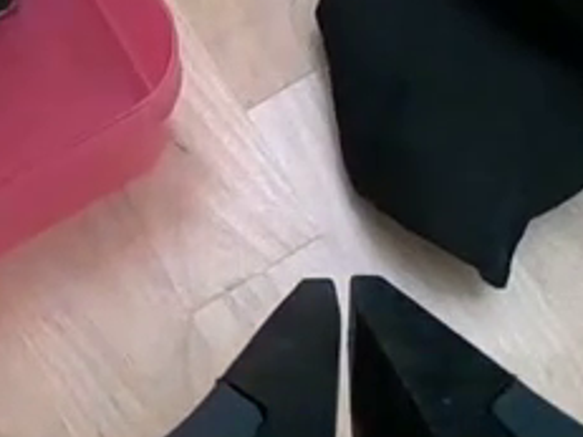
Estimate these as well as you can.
distance camera to pixel [16, 46]: 26 centimeters
pixel [473, 332] range from camera: 24 centimeters
pixel [203, 18] depth from viewpoint: 26 centimeters
pixel [23, 155] → pixel [16, 46] length: 4 centimeters
pixel [23, 155] camera range: 25 centimeters
